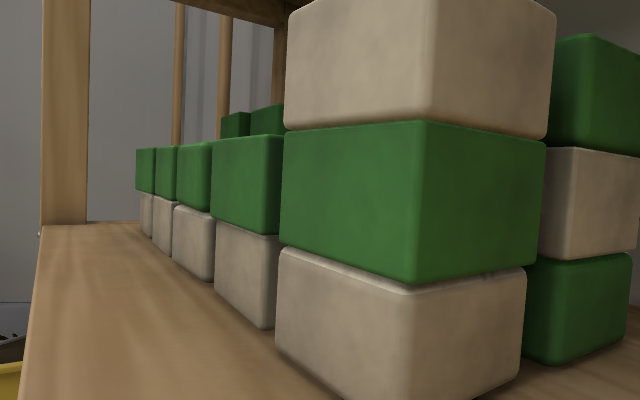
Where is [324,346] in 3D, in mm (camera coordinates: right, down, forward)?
(1, 44, 123)

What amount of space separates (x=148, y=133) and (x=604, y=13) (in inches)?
40.99

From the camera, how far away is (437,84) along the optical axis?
0.310ft

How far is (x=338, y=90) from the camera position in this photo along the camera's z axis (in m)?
0.116

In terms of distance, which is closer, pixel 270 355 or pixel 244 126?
pixel 270 355

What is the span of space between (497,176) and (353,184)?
0.041 m

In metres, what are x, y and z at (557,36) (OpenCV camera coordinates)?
(0.172, -0.119, 0.297)

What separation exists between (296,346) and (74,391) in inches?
2.56

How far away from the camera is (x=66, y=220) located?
412 mm

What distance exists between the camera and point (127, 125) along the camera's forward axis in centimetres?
105.9

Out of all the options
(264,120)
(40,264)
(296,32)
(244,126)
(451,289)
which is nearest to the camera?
(451,289)

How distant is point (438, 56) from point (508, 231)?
5.8cm

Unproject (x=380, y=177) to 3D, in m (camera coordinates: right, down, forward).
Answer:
(0.015, -0.006, 0.105)

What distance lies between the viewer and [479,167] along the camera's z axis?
0.109m

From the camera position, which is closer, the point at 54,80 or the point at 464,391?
the point at 464,391

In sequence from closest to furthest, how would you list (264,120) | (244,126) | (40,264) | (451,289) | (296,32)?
(451,289), (296,32), (40,264), (264,120), (244,126)

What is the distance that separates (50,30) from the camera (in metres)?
0.392

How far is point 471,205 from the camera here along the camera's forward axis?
0.109 m

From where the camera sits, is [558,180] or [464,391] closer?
[464,391]

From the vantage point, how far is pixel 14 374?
59.8 cm

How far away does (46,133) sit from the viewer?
39.7 centimetres

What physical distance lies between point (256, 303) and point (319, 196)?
0.215 feet

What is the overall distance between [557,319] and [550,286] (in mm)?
12
